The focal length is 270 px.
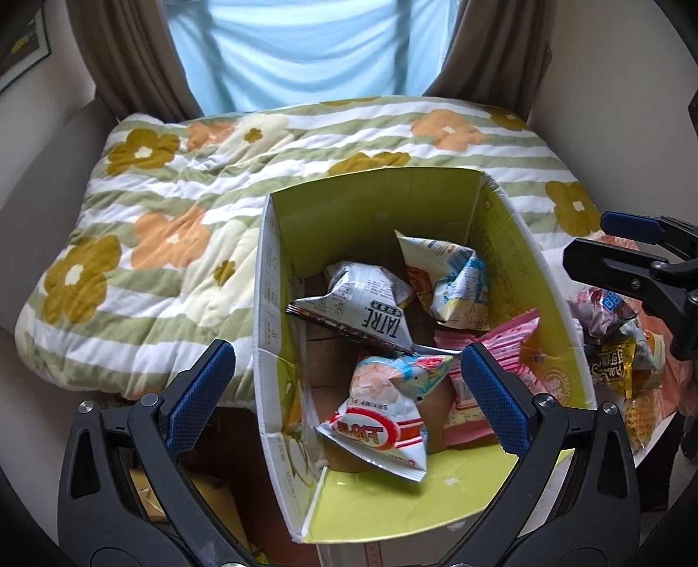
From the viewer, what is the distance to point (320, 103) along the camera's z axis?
0.961m

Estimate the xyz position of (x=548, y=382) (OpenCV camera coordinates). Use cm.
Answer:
(19.9, 11.5, 19.5)

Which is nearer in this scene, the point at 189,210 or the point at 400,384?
the point at 400,384

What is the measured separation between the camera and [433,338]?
0.305 meters

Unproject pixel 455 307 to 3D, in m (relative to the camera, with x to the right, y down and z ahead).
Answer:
(0.099, 0.037, 0.235)

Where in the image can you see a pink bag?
(493,344)

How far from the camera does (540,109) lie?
0.904 metres

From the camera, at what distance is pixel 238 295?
563 millimetres

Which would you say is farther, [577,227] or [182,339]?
[577,227]

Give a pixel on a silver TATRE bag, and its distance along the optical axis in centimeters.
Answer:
(371, 309), 23.6 centimeters

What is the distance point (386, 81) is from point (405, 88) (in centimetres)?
10.7

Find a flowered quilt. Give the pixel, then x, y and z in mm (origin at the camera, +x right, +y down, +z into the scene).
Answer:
[175,227], at (-511, -117, 668)

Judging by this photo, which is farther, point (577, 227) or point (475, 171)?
point (577, 227)

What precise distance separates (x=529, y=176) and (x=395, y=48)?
824 mm

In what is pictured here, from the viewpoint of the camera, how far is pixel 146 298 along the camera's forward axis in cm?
53.3

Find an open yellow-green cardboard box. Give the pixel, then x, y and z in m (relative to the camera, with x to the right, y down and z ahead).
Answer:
(375,205), at (0.031, -0.072, 0.306)

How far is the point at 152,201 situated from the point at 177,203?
9.1cm

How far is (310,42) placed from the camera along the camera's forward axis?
2.794 ft

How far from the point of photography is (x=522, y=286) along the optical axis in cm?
23.8

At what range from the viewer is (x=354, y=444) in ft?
0.687

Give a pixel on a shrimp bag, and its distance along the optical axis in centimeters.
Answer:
[384,405], 19.3 centimeters

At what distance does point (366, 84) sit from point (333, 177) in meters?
1.116
